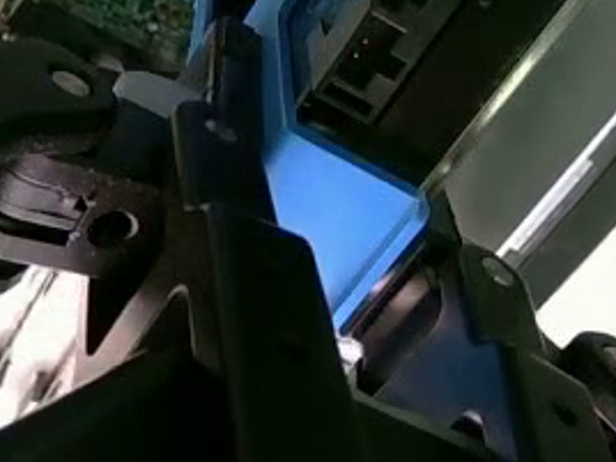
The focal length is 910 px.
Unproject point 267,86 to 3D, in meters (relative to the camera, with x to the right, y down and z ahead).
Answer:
(-0.007, -0.024, 0.148)

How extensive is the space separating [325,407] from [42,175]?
0.043 metres

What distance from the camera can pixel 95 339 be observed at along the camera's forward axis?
0.360ft

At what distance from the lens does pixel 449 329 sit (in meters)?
0.122

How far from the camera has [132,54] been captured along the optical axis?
40.9 centimetres

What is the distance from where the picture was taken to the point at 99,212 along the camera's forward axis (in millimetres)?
108

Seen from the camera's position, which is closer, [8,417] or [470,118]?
[470,118]

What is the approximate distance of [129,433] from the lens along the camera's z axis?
77mm

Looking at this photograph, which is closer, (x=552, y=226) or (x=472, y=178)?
(x=552, y=226)

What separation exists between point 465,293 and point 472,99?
0.030 m

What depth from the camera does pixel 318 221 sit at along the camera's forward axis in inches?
5.44

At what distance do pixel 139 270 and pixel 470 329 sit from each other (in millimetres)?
42

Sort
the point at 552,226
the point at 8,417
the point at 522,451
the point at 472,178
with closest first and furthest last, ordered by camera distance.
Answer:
1. the point at 522,451
2. the point at 552,226
3. the point at 472,178
4. the point at 8,417

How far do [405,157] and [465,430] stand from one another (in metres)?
0.047

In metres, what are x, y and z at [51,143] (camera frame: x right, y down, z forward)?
(-0.029, -0.010, 0.100)

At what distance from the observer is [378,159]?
14.1 cm

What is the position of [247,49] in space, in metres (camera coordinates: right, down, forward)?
(-0.011, -0.032, 0.157)

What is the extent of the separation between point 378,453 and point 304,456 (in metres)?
0.015

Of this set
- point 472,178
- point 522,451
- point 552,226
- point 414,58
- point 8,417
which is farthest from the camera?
point 8,417

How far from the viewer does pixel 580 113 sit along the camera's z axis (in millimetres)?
355

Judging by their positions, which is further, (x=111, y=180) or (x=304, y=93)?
(x=304, y=93)

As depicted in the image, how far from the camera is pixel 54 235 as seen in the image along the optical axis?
0.106 m
